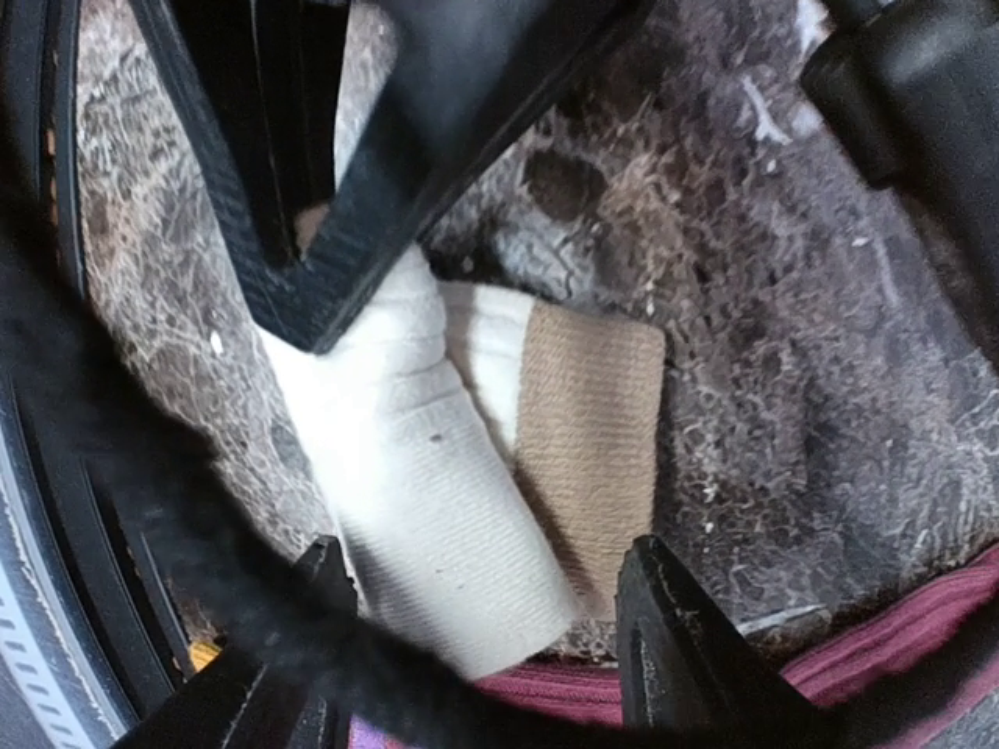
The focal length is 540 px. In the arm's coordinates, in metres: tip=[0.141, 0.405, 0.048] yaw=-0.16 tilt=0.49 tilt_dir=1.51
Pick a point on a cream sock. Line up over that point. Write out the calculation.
Cream sock: at (564, 383)
Going straight down, the gripper lands at: (492, 553)
Gap right in the image ≈ 0.013 m
Gap up in the image ≈ 0.026 m
Image right, in the arm's axes = (cos(yaw), sin(yaw)) = (cos(-0.16), sin(-0.16)) = (0.987, -0.159)
Image up, in the arm's axes = (-sin(yaw), cos(yaw)) = (0.159, 0.987)
Move = gap right × image right + gap up × image up = 0.013 × (0.987, -0.159) + 0.026 × (0.159, 0.987) = (0.017, 0.024) m
Target = tip + move = (0.141, 0.405) + (0.017, 0.024) = (0.158, 0.429) m
Length of the move = √(0.017² + 0.024²) = 0.029 m
Lined up before moving (within 0.02 m)? 0.029 ≥ 0.02, so no
